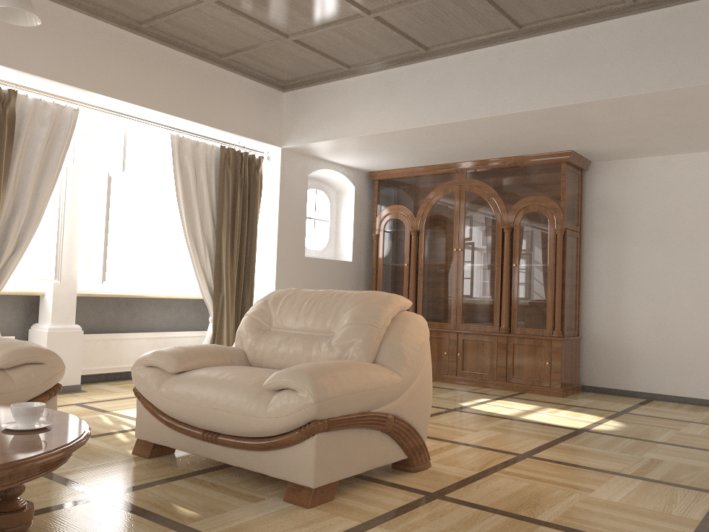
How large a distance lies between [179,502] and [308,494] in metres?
0.53

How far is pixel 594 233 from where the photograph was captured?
253 inches

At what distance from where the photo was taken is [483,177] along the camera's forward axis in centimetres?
658

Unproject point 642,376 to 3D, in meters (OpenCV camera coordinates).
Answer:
(2.72, 1.04, 6.07)

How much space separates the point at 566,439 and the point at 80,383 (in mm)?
3752

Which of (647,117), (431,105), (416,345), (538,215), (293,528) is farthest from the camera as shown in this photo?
(538,215)

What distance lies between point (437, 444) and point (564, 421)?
1.38m

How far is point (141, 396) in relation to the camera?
131 inches

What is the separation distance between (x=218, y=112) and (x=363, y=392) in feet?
12.1

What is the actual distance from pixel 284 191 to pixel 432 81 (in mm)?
1889

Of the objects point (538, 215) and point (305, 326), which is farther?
point (538, 215)

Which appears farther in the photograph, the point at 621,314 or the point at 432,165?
the point at 432,165

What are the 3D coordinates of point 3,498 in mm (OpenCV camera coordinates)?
(-1209, 801, 2210)

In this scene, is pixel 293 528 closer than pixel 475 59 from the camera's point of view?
Yes

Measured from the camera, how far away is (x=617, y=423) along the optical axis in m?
4.74

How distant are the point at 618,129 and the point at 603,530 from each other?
12.0 ft

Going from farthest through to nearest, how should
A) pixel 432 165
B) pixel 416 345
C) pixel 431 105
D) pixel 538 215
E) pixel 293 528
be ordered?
1. pixel 432 165
2. pixel 538 215
3. pixel 431 105
4. pixel 416 345
5. pixel 293 528

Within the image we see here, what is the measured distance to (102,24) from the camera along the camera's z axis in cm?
482

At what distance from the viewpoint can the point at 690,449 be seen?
156 inches

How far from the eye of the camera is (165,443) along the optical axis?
3.21 m

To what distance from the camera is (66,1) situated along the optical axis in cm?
453

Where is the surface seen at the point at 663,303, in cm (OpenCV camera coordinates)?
(288, 35, 600)

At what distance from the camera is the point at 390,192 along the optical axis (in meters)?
7.28
